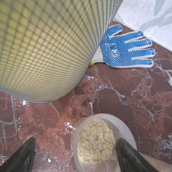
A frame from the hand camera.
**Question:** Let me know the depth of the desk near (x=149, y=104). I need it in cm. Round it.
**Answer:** About 27 centimeters.

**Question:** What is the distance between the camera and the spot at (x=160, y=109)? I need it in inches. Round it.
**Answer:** About 11 inches.

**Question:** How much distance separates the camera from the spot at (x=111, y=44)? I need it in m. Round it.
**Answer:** About 0.30 meters.

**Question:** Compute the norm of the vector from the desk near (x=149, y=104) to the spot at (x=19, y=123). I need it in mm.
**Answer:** About 312 millimeters.

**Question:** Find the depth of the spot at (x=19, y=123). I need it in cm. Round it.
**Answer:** About 19 centimeters.

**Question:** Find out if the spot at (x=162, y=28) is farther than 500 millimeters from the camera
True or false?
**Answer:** False.

